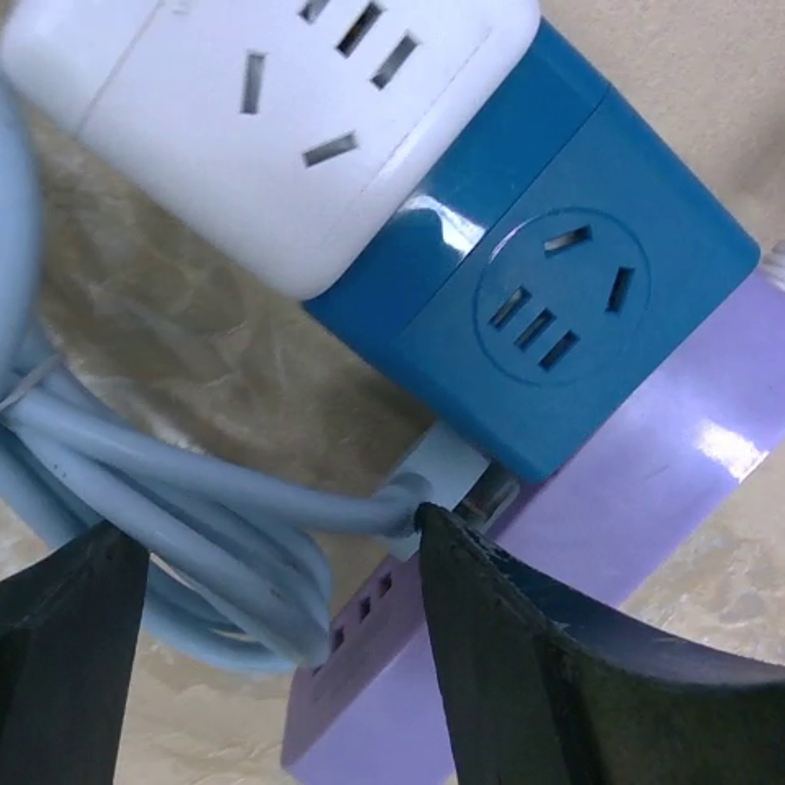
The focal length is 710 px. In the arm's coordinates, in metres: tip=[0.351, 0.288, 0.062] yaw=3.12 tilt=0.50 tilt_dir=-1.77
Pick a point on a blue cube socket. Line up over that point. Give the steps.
Blue cube socket: at (561, 252)
Going straight down, the gripper lands at: (283, 527)
Offset right in the image ≈ 0.045 m
Offset up in the image ≈ 0.058 m
Image right, in the arm's axes = (cos(yaw), sin(yaw)) = (cos(3.12), sin(3.12)) = (-1.000, 0.022)
Image up, in the arm's axes = (-sin(yaw), cos(yaw)) = (-0.022, -1.000)
Move = offset right · image right + offset up · image up = 0.045 · (-1.000, 0.022) + 0.058 · (-0.022, -1.000) = (-0.046, -0.057) m
Goal = tip + move = (0.351, 0.288) + (-0.046, -0.057) = (0.305, 0.231) m
Distance to move = √((-0.046)² + (-0.057)²) = 0.073 m
Already lined up (within 0.02 m)? 0.073 ≥ 0.02, so no
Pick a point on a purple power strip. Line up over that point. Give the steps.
Purple power strip: at (594, 527)
Going straight down, the gripper lands at: (283, 527)
Offset right in the image ≈ 0.062 m
Offset up in the image ≈ 0.002 m
Image right, in the arm's axes = (cos(yaw), sin(yaw)) = (cos(3.12), sin(3.12)) = (-1.000, 0.022)
Image up, in the arm's axes = (-sin(yaw), cos(yaw)) = (-0.022, -1.000)
Move = offset right · image right + offset up · image up = 0.062 · (-1.000, 0.022) + 0.002 · (-0.022, -1.000) = (-0.062, -0.001) m
Goal = tip + move = (0.351, 0.288) + (-0.062, -0.001) = (0.289, 0.287) m
Distance to move = √((-0.062)² + (-0.001)²) = 0.062 m
Already lined up (within 0.02 m)? 0.062 ≥ 0.02, so no
